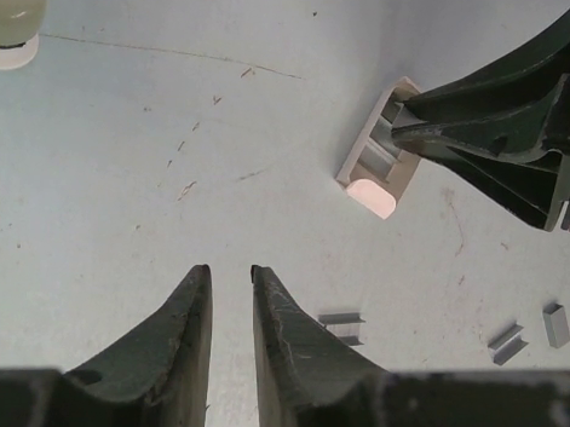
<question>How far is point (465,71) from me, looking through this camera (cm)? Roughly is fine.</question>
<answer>30</answer>
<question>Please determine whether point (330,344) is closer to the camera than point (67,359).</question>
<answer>yes</answer>
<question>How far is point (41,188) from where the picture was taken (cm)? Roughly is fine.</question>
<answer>20</answer>
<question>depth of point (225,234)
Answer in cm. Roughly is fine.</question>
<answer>24</answer>
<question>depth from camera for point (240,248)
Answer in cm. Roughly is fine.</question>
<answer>25</answer>
